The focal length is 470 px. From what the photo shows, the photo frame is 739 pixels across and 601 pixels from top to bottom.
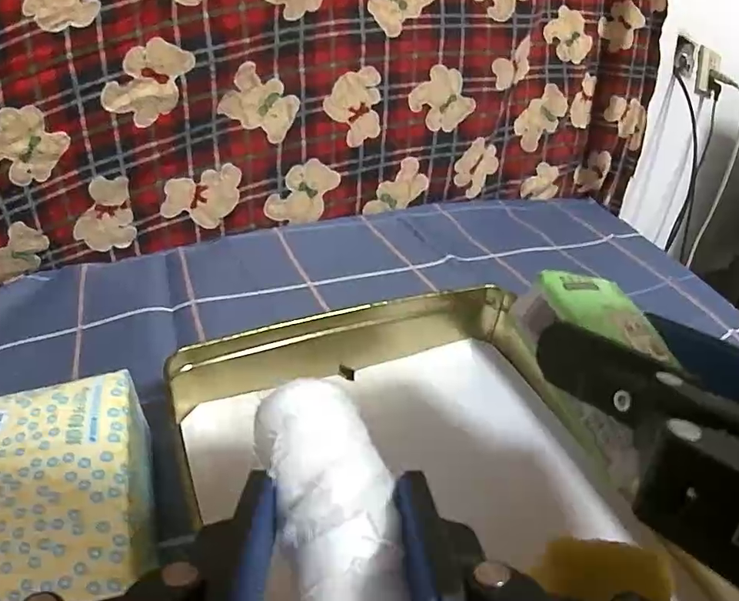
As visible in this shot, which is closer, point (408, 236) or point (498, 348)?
point (498, 348)

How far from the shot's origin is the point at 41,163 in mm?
296

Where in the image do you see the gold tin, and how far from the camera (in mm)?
(318, 319), 241 mm

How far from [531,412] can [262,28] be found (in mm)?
346

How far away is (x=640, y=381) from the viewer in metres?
0.099

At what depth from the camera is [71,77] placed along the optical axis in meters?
0.273

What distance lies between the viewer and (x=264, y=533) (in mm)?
93

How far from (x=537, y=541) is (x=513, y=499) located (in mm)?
25

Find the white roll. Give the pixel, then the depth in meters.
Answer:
[329,525], 0.096 meters

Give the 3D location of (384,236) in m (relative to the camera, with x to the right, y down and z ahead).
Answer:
(0.015, -0.060, 0.442)

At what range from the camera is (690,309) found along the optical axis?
1.297 feet

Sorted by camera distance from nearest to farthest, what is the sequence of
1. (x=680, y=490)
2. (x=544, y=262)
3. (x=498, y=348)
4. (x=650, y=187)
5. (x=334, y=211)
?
(x=680, y=490)
(x=498, y=348)
(x=544, y=262)
(x=334, y=211)
(x=650, y=187)

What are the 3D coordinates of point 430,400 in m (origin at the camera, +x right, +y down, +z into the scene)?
(0.034, 0.055, 0.255)

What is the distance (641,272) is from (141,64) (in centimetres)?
50.8

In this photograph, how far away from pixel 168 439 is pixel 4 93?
0.942ft

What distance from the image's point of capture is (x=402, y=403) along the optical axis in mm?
252

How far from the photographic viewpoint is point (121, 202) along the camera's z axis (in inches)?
14.17

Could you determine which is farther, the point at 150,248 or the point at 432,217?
the point at 432,217

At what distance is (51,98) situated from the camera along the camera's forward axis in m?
0.273
